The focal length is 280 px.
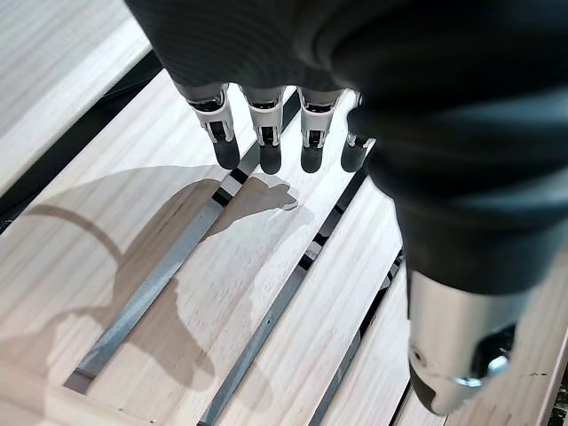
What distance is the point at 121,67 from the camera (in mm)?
140

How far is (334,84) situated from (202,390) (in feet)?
0.52

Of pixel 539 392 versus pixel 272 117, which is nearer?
pixel 272 117

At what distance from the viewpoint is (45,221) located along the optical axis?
12.3 centimetres

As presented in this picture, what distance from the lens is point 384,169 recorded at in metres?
0.06

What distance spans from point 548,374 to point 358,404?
0.505ft

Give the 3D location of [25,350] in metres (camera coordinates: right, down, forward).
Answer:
(-0.110, 0.050, 0.116)

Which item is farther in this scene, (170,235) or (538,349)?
(538,349)

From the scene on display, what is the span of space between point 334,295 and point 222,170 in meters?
0.11

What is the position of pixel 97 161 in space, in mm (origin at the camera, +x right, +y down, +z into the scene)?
(-92, -33, 134)

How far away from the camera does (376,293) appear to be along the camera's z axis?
21.0 cm

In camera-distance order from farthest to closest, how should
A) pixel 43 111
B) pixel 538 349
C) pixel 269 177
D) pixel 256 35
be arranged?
pixel 538 349 → pixel 269 177 → pixel 43 111 → pixel 256 35

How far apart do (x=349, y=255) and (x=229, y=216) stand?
0.09 metres

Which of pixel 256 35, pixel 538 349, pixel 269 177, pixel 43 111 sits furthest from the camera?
pixel 538 349

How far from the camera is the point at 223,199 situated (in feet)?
0.53

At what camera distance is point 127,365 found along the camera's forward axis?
0.13m

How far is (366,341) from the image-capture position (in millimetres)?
208

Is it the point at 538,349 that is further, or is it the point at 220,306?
the point at 538,349

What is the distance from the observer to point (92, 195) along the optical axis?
13.2cm

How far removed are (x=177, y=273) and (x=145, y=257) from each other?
0.67 inches

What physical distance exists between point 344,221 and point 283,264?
0.05m

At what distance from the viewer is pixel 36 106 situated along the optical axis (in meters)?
0.12

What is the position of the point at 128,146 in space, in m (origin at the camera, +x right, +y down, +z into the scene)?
(-0.082, -0.042, 0.141)
